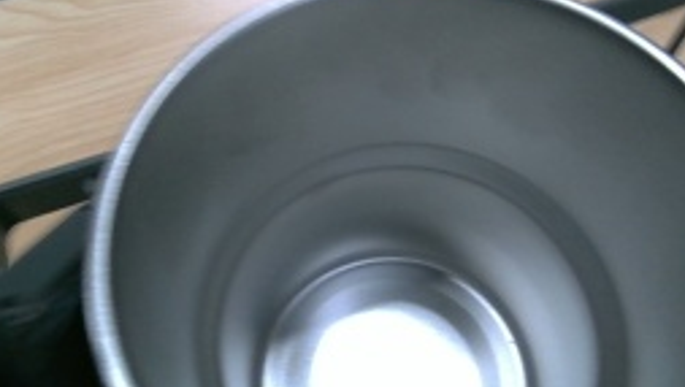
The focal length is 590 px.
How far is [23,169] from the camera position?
230mm

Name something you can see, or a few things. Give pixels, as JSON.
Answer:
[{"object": "steel cup", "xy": [437, 258]}]

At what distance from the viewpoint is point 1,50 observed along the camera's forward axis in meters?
0.26

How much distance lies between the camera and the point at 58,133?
238 millimetres

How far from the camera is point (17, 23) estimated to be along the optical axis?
27.1cm

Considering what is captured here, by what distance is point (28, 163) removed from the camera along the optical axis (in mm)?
231

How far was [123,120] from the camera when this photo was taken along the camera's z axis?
0.789 ft

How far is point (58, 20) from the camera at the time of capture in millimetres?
271

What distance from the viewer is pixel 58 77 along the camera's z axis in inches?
9.97
